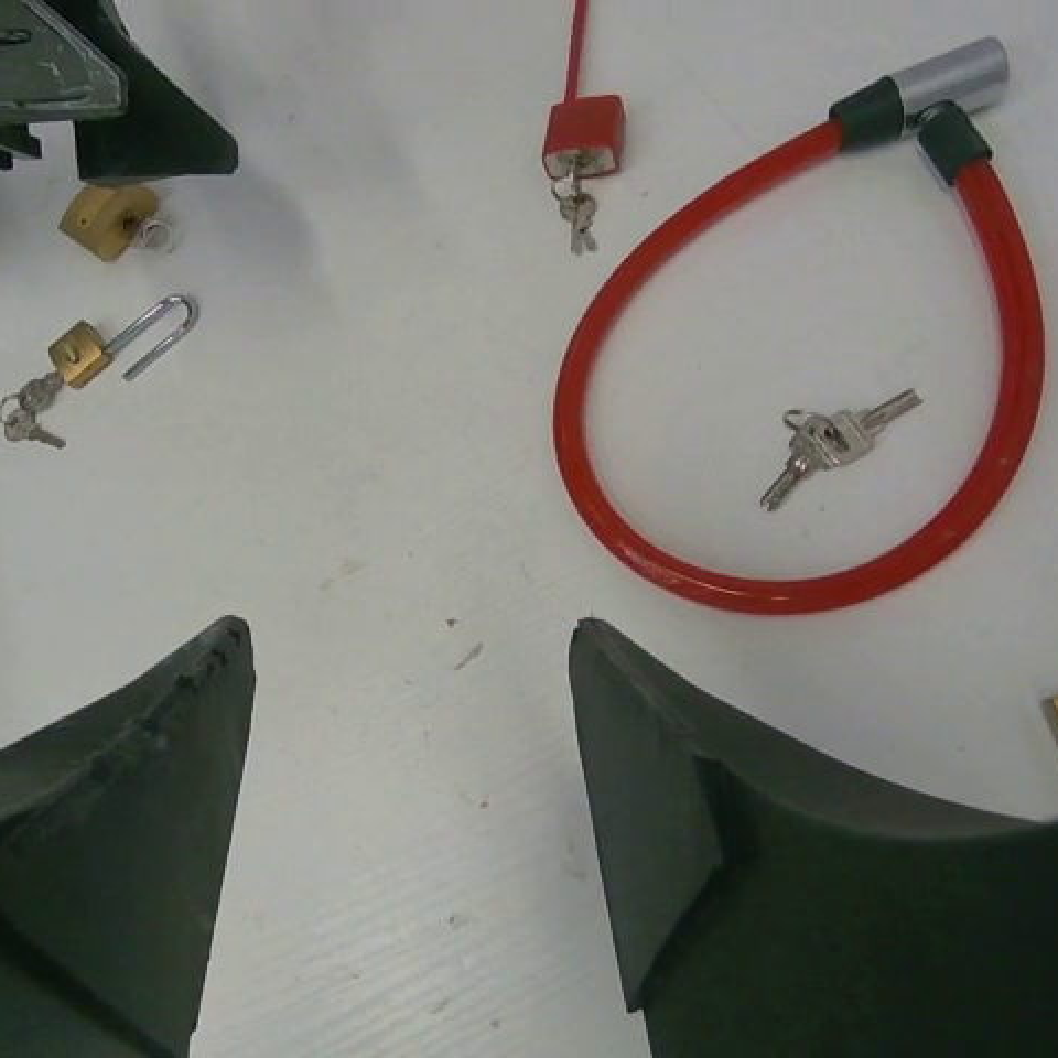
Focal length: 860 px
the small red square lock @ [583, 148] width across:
3 centimeters.
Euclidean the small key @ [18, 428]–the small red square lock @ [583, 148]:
32 centimeters.
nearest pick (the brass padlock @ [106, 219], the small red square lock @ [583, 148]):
The small red square lock.
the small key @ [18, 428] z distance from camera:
46 centimeters.
